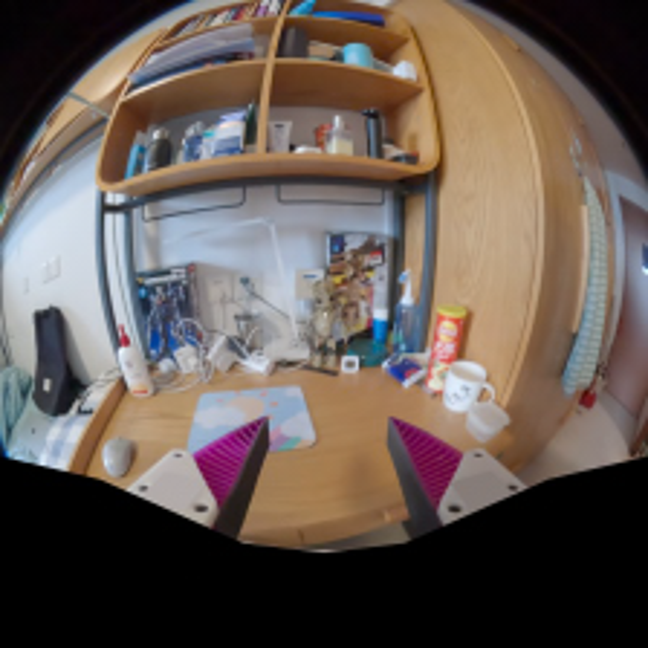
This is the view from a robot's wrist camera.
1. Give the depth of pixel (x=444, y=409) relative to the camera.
52.0cm
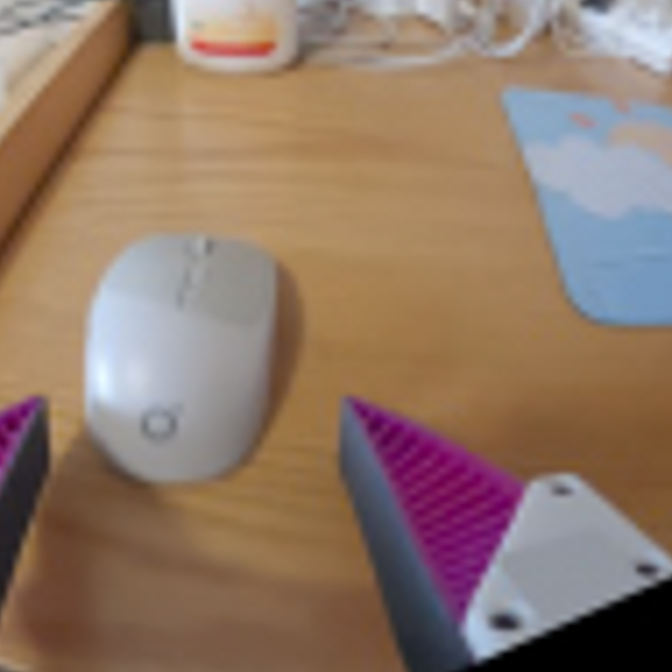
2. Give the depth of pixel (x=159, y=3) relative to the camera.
38.4cm
